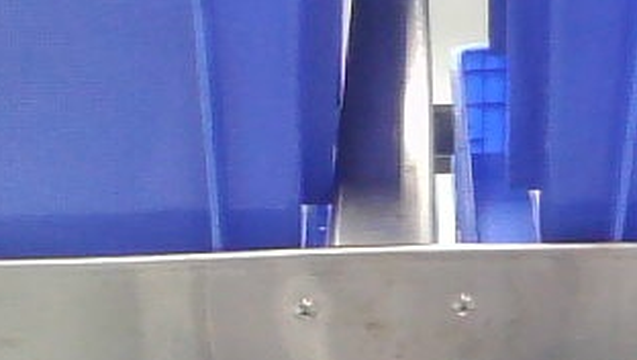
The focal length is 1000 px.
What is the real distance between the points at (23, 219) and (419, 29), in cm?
20.5
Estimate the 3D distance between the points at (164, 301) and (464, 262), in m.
0.109
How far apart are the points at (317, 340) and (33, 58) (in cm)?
14.3
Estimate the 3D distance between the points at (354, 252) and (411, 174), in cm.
4.6
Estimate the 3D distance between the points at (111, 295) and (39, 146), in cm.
6.0
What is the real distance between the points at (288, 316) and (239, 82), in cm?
9.3
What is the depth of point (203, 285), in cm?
35.7
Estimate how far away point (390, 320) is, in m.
0.370
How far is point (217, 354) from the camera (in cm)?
37.7
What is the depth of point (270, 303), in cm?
36.3
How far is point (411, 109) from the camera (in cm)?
43.2
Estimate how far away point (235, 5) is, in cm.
31.4
